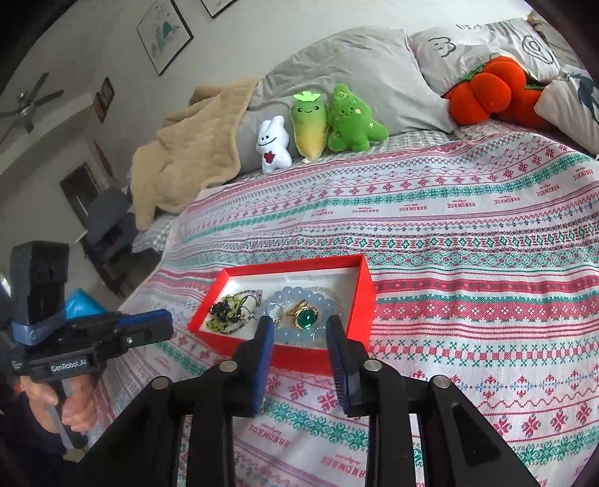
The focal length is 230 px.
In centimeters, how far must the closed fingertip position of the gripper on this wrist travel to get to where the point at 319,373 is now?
7.8

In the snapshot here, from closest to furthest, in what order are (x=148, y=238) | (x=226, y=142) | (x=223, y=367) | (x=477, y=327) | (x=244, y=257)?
1. (x=223, y=367)
2. (x=477, y=327)
3. (x=244, y=257)
4. (x=226, y=142)
5. (x=148, y=238)

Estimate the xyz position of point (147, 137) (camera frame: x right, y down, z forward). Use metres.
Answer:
(-1.450, -1.198, 1.588)

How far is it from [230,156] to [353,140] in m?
0.485

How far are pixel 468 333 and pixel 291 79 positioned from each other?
91.8 cm

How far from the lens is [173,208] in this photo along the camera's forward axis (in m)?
0.976

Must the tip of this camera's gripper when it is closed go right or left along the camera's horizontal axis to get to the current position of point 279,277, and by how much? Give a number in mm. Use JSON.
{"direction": "left", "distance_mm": 23}

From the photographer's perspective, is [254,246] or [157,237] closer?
[254,246]

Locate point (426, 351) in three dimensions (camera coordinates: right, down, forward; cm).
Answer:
(9.7, 6.8, 15.1)

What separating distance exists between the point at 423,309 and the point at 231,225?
0.439 m

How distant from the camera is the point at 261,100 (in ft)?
2.436

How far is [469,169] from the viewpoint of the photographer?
259mm

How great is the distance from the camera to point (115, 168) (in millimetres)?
2132

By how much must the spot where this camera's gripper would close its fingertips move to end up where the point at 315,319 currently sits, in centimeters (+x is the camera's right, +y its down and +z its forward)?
(1.1, 0.9, 5.6)

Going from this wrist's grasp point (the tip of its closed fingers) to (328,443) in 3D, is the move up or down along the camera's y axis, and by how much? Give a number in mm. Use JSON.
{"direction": "down", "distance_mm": 98}

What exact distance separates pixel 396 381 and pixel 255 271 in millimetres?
213

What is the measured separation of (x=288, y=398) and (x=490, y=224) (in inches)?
11.40

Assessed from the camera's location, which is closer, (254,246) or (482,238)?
(482,238)

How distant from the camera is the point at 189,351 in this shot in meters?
0.268

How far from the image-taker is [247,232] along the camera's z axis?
45.4cm

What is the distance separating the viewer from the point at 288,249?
322 mm

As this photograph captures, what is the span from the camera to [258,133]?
66.4 cm

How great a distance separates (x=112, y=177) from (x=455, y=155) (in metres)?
3.695

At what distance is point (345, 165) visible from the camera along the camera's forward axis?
40.4 centimetres

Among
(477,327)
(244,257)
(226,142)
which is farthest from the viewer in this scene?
(226,142)

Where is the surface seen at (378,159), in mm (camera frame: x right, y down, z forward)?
(142, -190, 374)

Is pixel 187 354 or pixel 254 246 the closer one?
pixel 187 354
